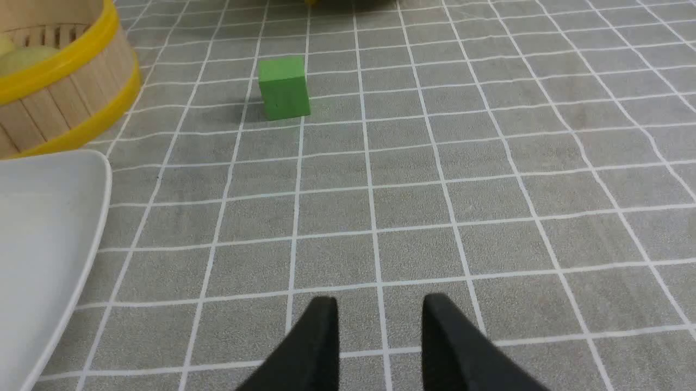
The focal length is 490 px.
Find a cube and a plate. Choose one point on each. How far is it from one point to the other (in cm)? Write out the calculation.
Cube: pixel (282, 86), depth ≈ 37.9 cm
Plate: pixel (43, 245), depth ≈ 29.9 cm
Offset in the image plane ≈ 17.5 cm
Depth offset = 37.9 − 29.9 = 8.0 cm
Distance = √(offset in the image plane² + depth offset²) = √(17.5² + 8.0²) = 19.2 cm
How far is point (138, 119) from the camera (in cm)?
40.9
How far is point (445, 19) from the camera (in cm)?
51.6
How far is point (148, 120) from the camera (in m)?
0.408
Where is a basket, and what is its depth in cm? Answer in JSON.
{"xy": [54, 102], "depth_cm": 35.9}
